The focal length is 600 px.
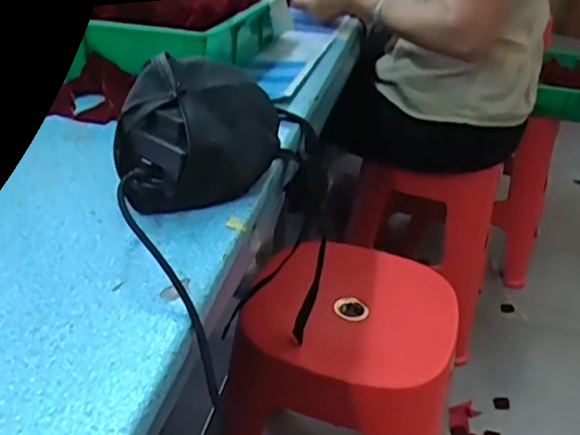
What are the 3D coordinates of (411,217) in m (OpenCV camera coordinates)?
(0.335, 0.000, 1.651)

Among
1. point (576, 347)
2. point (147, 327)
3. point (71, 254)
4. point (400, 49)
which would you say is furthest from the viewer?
point (576, 347)

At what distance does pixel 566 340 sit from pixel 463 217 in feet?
1.442

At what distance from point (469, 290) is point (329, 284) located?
2.997 feet

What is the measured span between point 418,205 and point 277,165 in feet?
3.447

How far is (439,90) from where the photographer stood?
1047 mm

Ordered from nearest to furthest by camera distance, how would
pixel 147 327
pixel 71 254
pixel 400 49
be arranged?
pixel 147 327 < pixel 71 254 < pixel 400 49

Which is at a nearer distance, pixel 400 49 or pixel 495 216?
pixel 400 49

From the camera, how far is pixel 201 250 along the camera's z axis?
469 mm

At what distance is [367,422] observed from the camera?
747 mm

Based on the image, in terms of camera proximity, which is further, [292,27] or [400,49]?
[400,49]

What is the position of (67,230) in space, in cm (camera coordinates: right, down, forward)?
(-17.7, 1.1, 47.9)

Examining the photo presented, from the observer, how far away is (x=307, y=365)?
0.723 m

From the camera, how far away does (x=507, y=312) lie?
5.335 feet

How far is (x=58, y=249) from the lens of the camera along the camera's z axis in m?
0.455

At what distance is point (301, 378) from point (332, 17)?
78.7cm

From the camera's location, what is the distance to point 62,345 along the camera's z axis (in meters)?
0.369

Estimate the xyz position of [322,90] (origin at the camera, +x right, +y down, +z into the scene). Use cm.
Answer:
(5.5, -21.4, 101.3)

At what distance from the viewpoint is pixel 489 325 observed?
155.5 cm

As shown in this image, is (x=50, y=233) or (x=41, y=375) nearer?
(x=41, y=375)

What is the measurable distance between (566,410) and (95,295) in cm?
121.2

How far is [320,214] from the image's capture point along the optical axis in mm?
1619

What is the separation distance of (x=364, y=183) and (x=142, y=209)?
1.080 m
